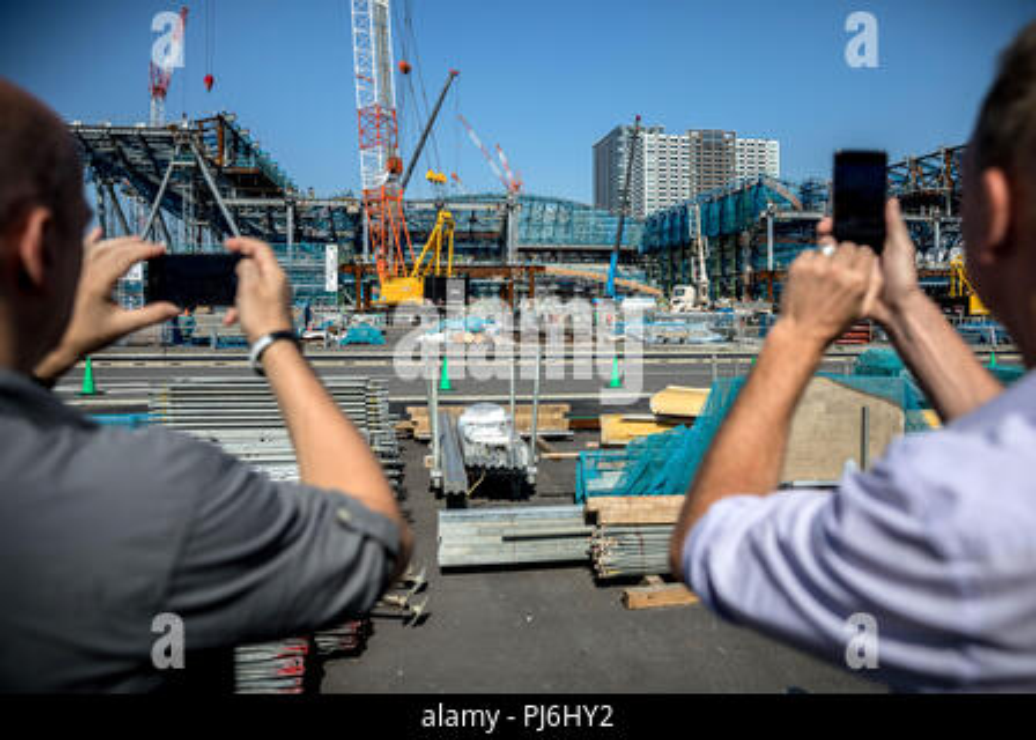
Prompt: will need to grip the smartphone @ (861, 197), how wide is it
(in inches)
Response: 2.4

